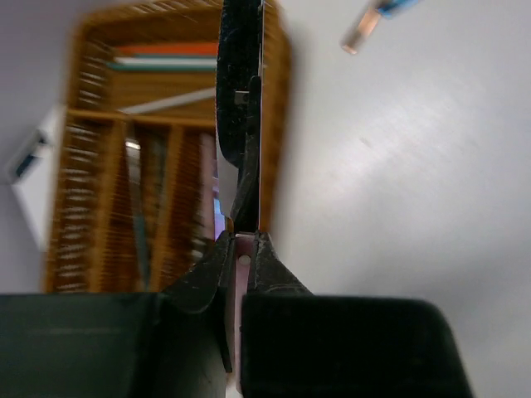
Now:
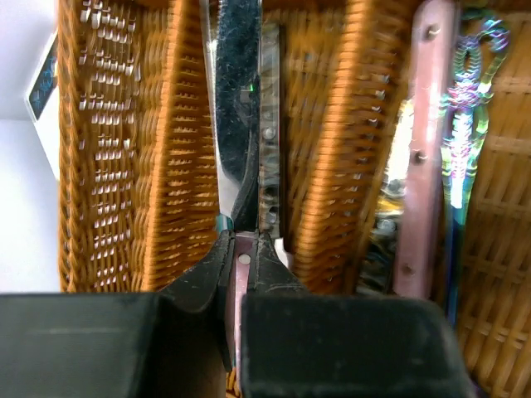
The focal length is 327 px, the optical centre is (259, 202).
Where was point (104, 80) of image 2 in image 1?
[78, 159]
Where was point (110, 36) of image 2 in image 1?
[83, 139]
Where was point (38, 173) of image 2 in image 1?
[14, 219]
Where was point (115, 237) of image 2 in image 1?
[77, 246]
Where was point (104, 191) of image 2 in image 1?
[74, 217]
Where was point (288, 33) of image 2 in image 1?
[166, 141]
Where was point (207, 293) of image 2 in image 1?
on the gripper
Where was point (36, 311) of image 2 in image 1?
on the gripper
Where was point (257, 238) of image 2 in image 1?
on the gripper
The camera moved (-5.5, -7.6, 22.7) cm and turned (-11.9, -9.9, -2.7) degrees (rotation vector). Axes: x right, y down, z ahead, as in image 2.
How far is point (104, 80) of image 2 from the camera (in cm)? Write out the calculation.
Match in image 1: (78, 159)
Lens distortion: small
Without the rotation = (78, 159) rotated by (11.9, 9.9, 2.7) degrees = (143, 86)
Shift in x = 143 - 104 = 39 px
Pixels from centre = 143 - 259 = -116 px
Depth = (focal length * move right - pixels from centre * move ahead) / shift = (327 * (-5.5) - (-116) * 22.7) / 39 = (-1798.5 - (-2633.2)) / 39 = 834.7 / 39 = 21.4 cm
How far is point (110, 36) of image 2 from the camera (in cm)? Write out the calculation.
Match in image 1: (83, 139)
Lens distortion: small
Without the rotation = (83, 139) rotated by (11.9, 9.9, 2.7) degrees = (146, 65)
Shift in x = 146 - 110 = 36 px
Pixels from centre = 146 - 259 = -113 px
Depth = (focal length * move right - pixels from centre * move ahead) / shift = (327 * (-5.5) - (-113) * 22.7) / 36 = (-1798.5 - (-2565.1)) / 36 = 766.6 / 36 = 21.3 cm
